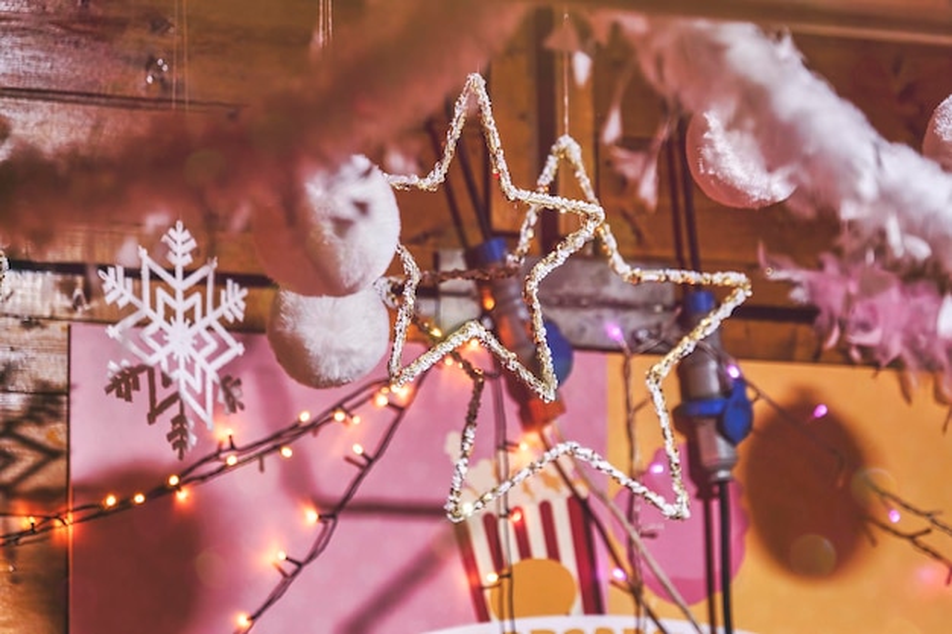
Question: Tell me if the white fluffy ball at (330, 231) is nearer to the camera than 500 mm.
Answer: no

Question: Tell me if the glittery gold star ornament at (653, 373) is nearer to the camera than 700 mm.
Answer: no

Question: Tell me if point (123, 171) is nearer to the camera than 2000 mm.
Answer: yes

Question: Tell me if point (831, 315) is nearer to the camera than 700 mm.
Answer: no

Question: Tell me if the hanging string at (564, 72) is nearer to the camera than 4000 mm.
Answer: yes

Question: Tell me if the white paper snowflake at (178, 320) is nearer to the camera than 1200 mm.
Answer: no

